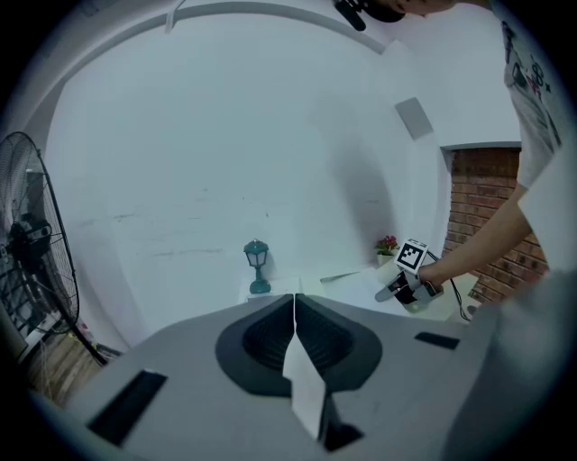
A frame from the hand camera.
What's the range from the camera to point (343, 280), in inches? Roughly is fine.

18 in

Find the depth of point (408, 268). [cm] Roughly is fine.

26 cm

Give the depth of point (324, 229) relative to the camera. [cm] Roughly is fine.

53 cm

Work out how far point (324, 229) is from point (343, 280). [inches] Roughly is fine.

8 in

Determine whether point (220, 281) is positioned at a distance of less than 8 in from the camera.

no

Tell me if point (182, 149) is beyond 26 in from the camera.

no

